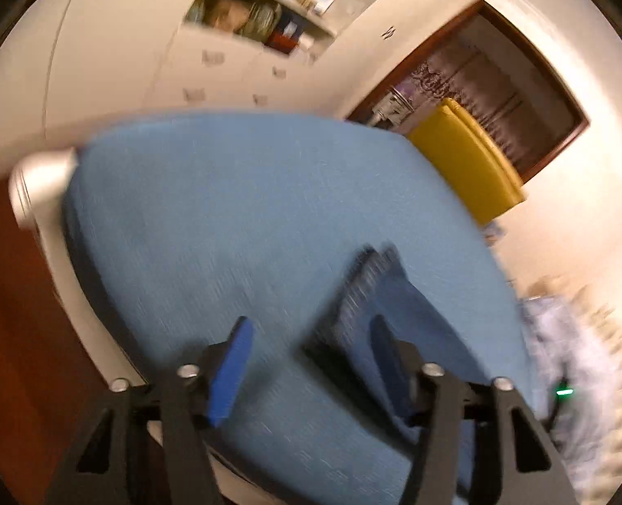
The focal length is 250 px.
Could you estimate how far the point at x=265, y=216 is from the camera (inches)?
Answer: 8.3 in
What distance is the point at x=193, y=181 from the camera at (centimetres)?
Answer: 18.5 cm
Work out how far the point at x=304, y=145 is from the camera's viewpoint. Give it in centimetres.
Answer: 34.1 cm
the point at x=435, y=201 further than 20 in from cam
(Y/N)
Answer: Y
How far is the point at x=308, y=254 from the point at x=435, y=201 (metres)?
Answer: 0.674 m
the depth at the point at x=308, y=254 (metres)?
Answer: 0.219 m
